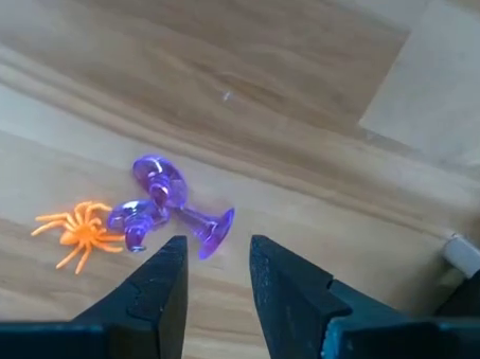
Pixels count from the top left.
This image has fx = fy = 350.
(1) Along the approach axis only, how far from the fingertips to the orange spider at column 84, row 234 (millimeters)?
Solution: Estimated 27 mm.
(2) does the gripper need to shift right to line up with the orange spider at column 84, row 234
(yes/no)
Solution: No
